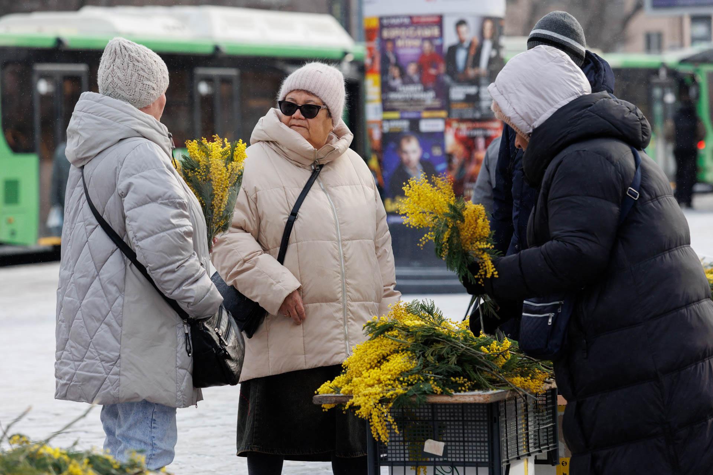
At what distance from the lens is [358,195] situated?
29.1 feet

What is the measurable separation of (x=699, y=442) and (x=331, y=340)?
2753 millimetres

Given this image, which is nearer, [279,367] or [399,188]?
[279,367]

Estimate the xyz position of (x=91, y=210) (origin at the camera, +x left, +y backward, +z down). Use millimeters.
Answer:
(911, -7211, -94)

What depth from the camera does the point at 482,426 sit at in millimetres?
6445

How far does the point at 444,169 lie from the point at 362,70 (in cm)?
1682

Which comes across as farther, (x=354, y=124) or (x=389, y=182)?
(x=354, y=124)

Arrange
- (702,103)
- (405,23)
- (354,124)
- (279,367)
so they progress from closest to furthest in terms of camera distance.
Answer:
(279,367)
(405,23)
(354,124)
(702,103)

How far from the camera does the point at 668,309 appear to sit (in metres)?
5.86

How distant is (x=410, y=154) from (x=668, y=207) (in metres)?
16.9

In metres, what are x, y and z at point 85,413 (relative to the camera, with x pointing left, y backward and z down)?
(0.59, -4.59, 0.39)

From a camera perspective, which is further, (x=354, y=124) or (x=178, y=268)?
(x=354, y=124)

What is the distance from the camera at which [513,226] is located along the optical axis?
347 inches

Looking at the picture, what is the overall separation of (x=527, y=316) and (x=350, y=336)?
2366 millimetres

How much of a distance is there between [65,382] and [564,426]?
1.89 m

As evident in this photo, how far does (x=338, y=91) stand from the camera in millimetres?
8812

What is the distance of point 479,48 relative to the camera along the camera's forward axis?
22.3 m

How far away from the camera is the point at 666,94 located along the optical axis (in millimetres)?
48125

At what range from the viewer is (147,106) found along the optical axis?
750cm

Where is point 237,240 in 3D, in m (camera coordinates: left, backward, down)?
(0.48, -8.45, 0.01)

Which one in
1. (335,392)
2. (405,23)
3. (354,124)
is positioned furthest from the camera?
(354,124)

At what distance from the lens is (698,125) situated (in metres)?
46.8

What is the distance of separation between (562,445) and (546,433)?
1.15 meters
